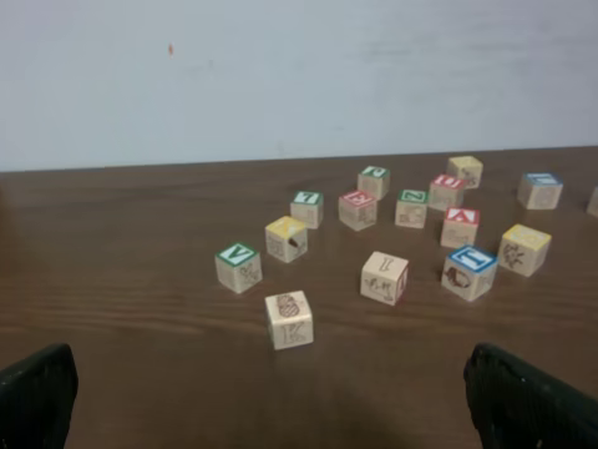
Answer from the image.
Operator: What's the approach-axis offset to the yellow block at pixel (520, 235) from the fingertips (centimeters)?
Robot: 24.4 cm
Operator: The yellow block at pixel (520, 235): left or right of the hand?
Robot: right
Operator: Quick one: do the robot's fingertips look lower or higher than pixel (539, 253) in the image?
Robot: lower
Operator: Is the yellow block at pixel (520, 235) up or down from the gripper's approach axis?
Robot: down
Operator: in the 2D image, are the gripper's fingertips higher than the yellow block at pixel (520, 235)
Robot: no
